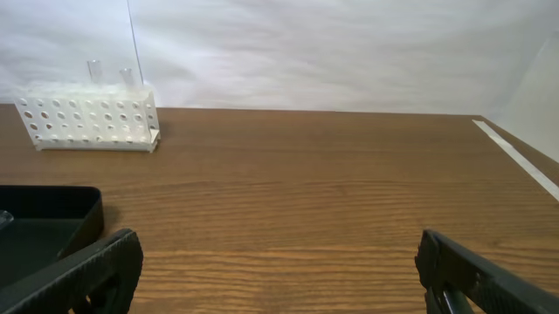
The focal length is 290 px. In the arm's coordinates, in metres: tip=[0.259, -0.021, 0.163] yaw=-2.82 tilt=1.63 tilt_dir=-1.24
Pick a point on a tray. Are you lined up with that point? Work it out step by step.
Tray: at (48, 209)
Spot straight below the gripper: below the picture
Error right in the picture ≈ -0.260 m
Error up in the picture ≈ 0.154 m
Picture right, in the arm's axes = (cos(yaw), sin(yaw)) = (cos(-2.82), sin(-2.82)) = (-0.949, -0.316)
Picture up, in the arm's axes = (-sin(yaw), cos(yaw)) = (0.316, -0.949)
Move = error right · picture right + error up · picture up = -0.260 · (-0.949, -0.316) + 0.154 · (0.316, -0.949) = (0.295, -0.064) m
New position = tip + move = (0.259, -0.021) + (0.295, -0.064) = (0.554, -0.085) m
Length of the move = √(0.295² + (-0.064)²) = 0.302 m
Lined up (within 0.02 m)? 0.302 ≥ 0.02, so no
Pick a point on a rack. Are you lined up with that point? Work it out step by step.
Rack: at (87, 118)
Spot straight below the gripper: below the picture
Error right in the picture ≈ -0.298 m
Error up in the picture ≈ 0.301 m
Picture right, in the arm's axes = (cos(yaw), sin(yaw)) = (cos(-2.82), sin(-2.82)) = (-0.949, -0.316)
Picture up, in the arm's axes = (-sin(yaw), cos(yaw)) = (0.316, -0.949)
Move = error right · picture right + error up · picture up = -0.298 · (-0.949, -0.316) + 0.301 · (0.316, -0.949) = (0.378, -0.191) m
New position = tip + move = (0.259, -0.021) + (0.378, -0.191) = (0.637, -0.212) m
Length of the move = √(0.378² + (-0.191)²) = 0.424 m
Lined up (within 0.02 m)? 0.424 ≥ 0.02, so no
